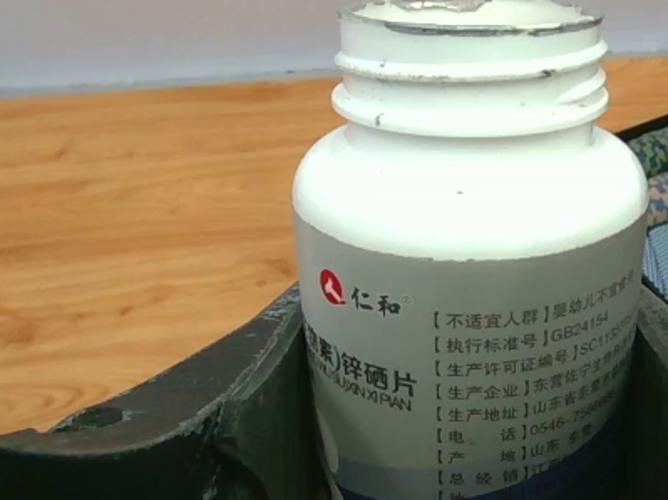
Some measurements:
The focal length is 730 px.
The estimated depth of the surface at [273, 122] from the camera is 69.1cm.
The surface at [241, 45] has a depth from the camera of 73.4cm.
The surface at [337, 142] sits 9.5cm from the camera.
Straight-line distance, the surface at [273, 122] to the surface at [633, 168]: 61.6cm.
